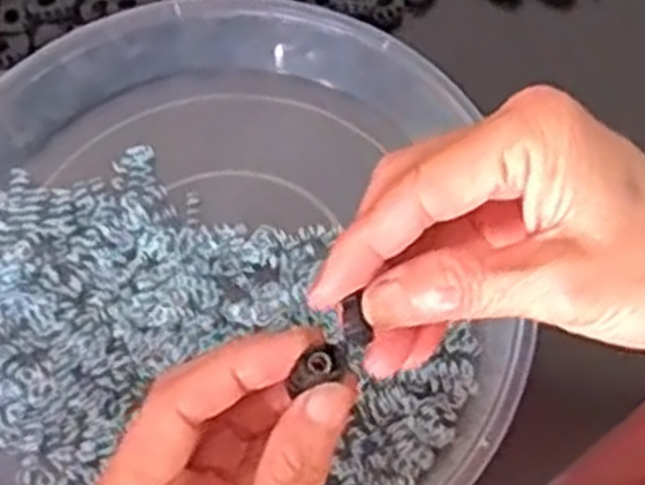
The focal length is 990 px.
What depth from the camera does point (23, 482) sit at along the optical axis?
37.3 cm

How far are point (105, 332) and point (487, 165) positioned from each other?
0.614 feet

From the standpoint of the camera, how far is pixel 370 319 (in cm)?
27.5

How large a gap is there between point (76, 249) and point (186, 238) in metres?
0.044

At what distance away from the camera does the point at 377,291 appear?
0.900ft

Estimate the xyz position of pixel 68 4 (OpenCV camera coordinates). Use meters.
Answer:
(-0.113, -0.106, 0.438)

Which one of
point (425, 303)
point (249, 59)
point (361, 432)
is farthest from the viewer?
point (249, 59)

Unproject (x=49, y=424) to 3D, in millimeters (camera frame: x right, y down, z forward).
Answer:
(-101, 66, 379)

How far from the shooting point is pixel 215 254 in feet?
1.305

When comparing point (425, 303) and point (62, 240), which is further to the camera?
point (62, 240)

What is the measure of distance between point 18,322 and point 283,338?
5.98 inches

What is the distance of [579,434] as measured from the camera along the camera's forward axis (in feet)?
1.388

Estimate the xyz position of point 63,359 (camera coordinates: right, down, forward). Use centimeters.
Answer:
(-9.8, 4.4, 38.6)

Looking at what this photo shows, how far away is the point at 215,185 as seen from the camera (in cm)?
42.0

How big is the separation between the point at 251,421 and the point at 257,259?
0.096m

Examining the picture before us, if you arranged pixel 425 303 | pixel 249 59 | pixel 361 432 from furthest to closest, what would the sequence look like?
pixel 249 59 → pixel 361 432 → pixel 425 303

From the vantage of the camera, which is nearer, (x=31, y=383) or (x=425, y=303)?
(x=425, y=303)

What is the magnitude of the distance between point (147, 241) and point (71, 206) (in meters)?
0.039

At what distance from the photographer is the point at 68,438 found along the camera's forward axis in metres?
0.378

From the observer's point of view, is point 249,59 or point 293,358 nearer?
point 293,358

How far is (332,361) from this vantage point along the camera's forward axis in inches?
11.34

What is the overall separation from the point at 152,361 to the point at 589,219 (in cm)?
19.1

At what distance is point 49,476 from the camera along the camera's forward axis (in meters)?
0.375
